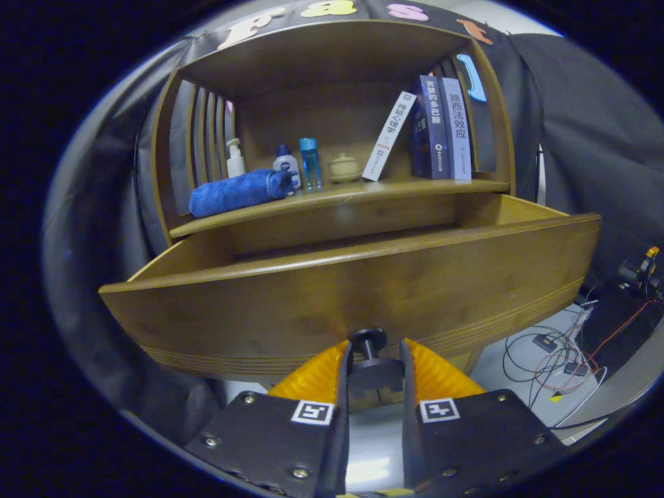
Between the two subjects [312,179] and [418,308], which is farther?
[312,179]

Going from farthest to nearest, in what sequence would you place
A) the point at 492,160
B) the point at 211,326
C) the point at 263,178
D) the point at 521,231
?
the point at 492,160 > the point at 263,178 > the point at 211,326 > the point at 521,231

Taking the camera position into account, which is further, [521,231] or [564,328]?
[564,328]

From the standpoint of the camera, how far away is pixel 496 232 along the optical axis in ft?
0.380

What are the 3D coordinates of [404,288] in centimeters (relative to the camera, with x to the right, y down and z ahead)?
(4.3, 2.7, 12.9)

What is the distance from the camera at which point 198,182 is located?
1.273 ft

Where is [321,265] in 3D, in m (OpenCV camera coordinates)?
(-0.006, 0.011, 0.125)

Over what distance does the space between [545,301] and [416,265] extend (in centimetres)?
15.7

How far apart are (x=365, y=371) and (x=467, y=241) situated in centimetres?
10.4

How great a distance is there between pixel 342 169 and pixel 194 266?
0.389 m

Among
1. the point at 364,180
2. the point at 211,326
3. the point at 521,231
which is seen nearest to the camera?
the point at 521,231

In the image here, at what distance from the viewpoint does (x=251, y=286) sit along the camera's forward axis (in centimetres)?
13.1

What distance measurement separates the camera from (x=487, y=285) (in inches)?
5.06

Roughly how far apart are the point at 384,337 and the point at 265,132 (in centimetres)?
65.7

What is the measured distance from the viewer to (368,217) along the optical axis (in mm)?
451

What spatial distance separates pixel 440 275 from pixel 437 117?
15.52 inches

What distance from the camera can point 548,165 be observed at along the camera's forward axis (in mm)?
636

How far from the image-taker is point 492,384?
53.5 centimetres

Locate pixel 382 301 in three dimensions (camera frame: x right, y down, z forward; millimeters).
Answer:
(30, 37, 132)

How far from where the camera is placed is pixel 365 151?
22.96 inches

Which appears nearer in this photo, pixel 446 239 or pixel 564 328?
pixel 446 239

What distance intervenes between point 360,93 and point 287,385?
73.2 cm

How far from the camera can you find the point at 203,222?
312 millimetres
